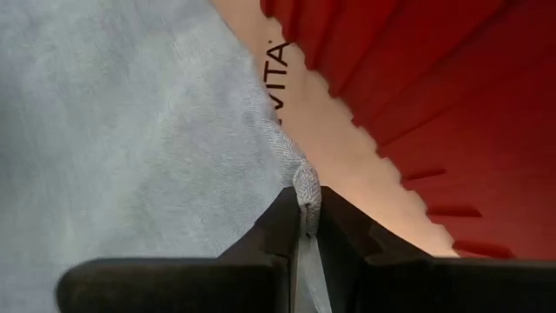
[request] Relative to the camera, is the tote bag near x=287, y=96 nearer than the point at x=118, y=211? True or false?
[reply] false
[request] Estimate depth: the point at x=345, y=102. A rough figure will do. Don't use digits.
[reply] twenty-four centimetres
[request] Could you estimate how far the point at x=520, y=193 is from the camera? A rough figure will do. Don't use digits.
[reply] fourteen centimetres
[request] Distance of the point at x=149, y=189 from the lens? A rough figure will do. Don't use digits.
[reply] nineteen centimetres
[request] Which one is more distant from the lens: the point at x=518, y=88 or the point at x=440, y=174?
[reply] the point at x=440, y=174
